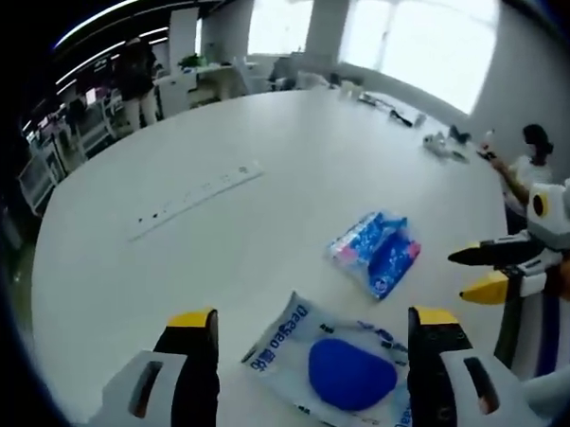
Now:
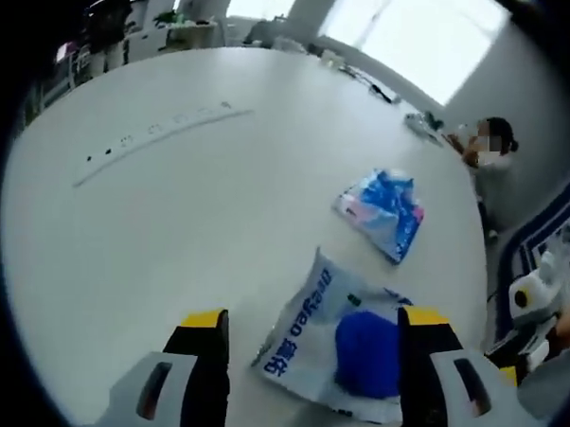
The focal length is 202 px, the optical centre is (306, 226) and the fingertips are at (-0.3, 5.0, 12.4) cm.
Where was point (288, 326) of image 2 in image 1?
[267, 340]
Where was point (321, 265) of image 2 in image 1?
[296, 302]
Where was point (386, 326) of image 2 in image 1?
[355, 351]
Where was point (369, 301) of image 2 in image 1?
[343, 330]
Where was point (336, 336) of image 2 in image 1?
[310, 355]
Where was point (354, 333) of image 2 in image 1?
[323, 354]
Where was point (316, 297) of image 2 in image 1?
[290, 325]
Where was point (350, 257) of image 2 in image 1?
[332, 296]
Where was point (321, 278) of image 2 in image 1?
[296, 312]
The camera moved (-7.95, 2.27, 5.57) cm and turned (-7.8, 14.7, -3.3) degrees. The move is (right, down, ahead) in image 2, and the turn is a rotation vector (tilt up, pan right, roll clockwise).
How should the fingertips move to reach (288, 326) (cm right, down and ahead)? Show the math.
Same point in image 1: (267, 340)
Lens distortion: too large to triangulate
Depth ≈ 12.3 cm
Right of the camera ≈ -1.2 cm
Down from the camera ≈ 6.7 cm
Offset = (right, down, depth) - fingertips = (-1.2, 6.7, 12.3) - (-0.3, 5.0, 12.4) = (-0.9, 1.7, -0.1) cm
Between the fingers? maybe
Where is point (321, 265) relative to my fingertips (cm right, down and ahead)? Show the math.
Same point in image 1: (296, 302)
Lens distortion: small
With the camera's turn undone = (296, 302) rotated by (7.8, -14.7, 3.3) degrees = (240, 273)
Shift in x = 240 - 321 = -81 px
Pixels from centre = 240 - 306 = -66 px
Depth = (focal length × move right - pixels from centre × move ahead) / shift = (202 × (-7.95) - (-66) × 5.57) / (-81) = (-1605.9 - (-367.62)) / (-81) = -1238.28 / (-81) = 15.3 cm
Right of the camera = (x - centre x) × depth / focal length = (321 - 306) × 15.3 / 202 = 1.1 cm
Down from the camera = (y - centre y) × depth / focal length = (265 - 226) × 15.3 / 202 = 3.0 cm
Offset = (right, down, depth) - fingertips = (1.1, 3.0, 15.3) - (-0.3, 5.0, 12.4) = (1.4, -2.0, 2.9) cm
Between the fingers? no
